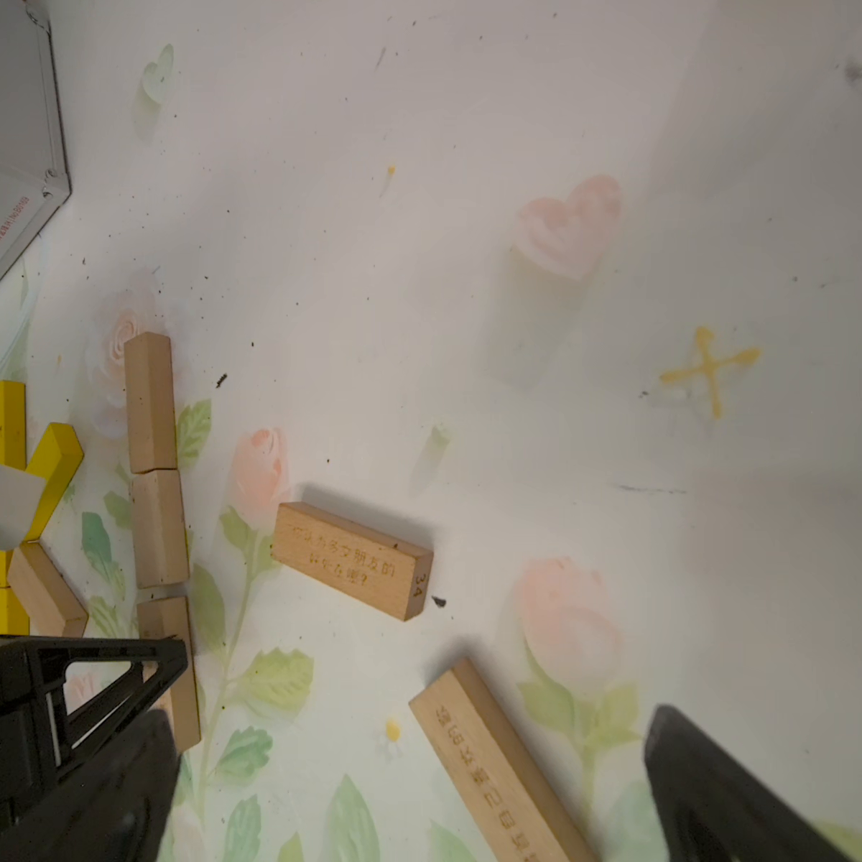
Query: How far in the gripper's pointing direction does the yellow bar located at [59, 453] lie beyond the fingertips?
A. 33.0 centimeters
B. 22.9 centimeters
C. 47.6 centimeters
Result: B. 22.9 centimeters
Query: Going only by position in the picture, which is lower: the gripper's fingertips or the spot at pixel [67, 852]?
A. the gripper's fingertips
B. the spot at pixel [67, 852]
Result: B. the spot at pixel [67, 852]
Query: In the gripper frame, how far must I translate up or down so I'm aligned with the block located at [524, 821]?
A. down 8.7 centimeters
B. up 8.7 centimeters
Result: A. down 8.7 centimeters
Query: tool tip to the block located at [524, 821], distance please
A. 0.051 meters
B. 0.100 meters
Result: B. 0.100 meters
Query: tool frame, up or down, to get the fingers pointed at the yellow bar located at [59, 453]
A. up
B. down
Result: B. down
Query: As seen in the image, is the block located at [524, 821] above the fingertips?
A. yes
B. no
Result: B. no
